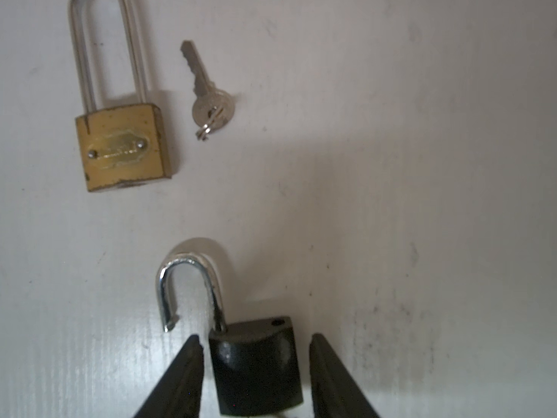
[request] Which way should I push the key at x=213, y=115 to get it farther from the padlock at x=124, y=154: right or left, from the camera's view?
[reply] Right
[request] The key at x=213, y=115 is not as close as the padlock at x=124, y=154 to which side edge of the photo, right or left?
[reply] Left
[request] To hide the silver steel shackle at x=193, y=259, which half of the photo should you cover, the left or right?
[reply] Left
